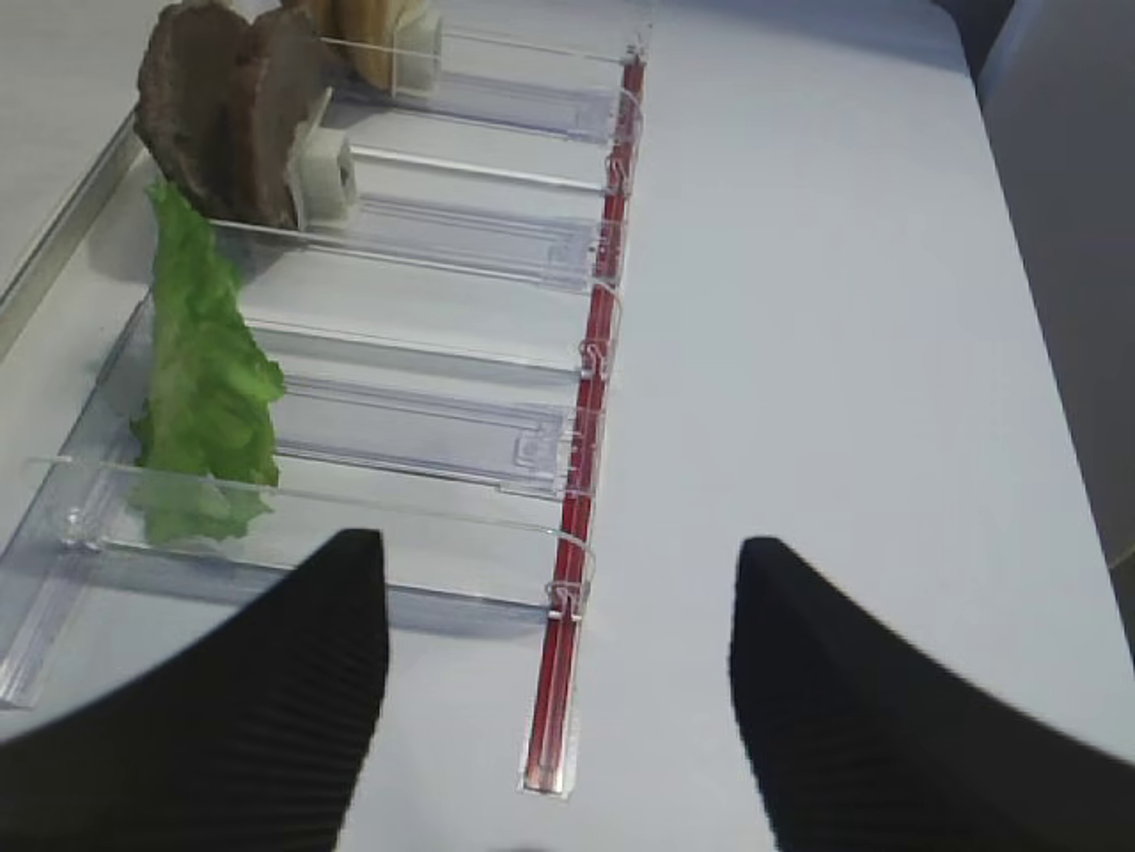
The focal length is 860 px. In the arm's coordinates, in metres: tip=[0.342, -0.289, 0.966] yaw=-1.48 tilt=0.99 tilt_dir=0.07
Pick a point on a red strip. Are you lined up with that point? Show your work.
Red strip: at (586, 462)
Where the gripper would land if it went straight down: (545, 808)
Gap right in the image ≈ 0.013 m
Gap up in the image ≈ 0.119 m
Image right, in the arm's axes = (cos(yaw), sin(yaw)) = (cos(-1.48), sin(-1.48)) = (0.091, -0.996)
Image up, in the arm's axes = (-sin(yaw), cos(yaw)) = (0.996, 0.091)
Move = gap right × image right + gap up × image up = 0.013 × (0.091, -0.996) + 0.119 × (0.996, 0.091) = (0.120, -0.002) m
Goal = tip + move = (0.342, -0.289) + (0.120, -0.002) = (0.462, -0.291) m
Length of the move = √(0.120² + (-0.002)²) = 0.120 m
Lined up (within 0.02 m)? 0.120 ≥ 0.02, so no
